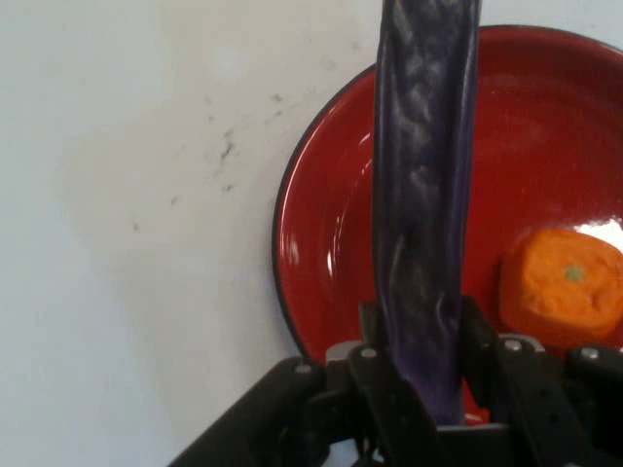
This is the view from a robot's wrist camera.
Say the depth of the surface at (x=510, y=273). Looks like 12.1 in.
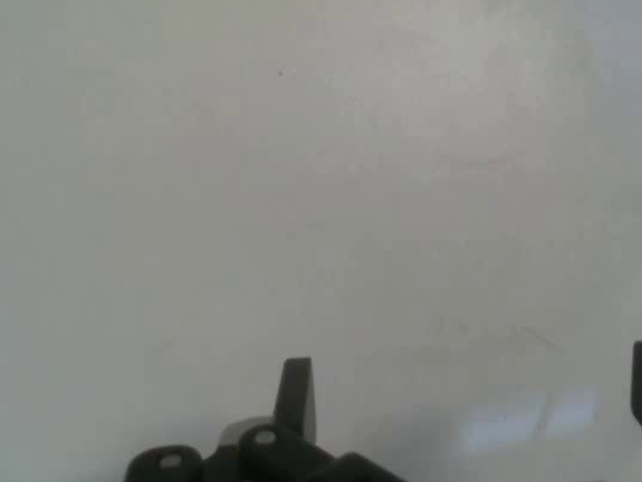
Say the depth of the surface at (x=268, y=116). Looks like 11.8 in.
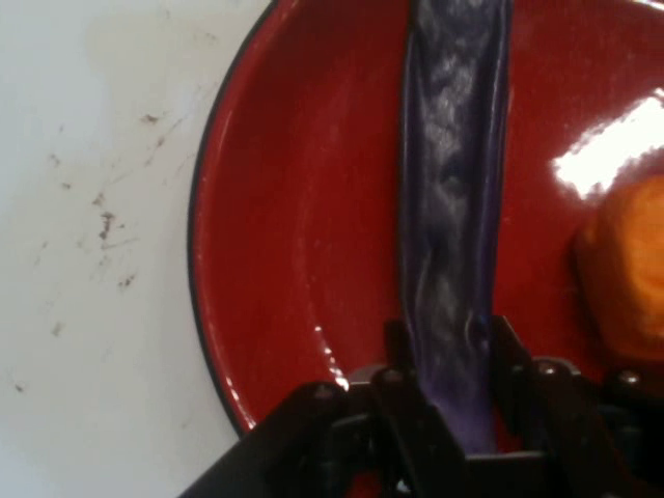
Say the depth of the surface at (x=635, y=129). Looks like 8.6 in.
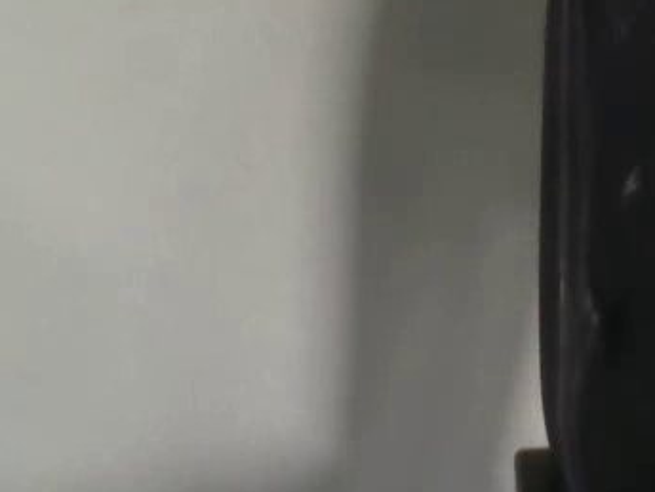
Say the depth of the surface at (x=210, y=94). Looks like 9.4 in.
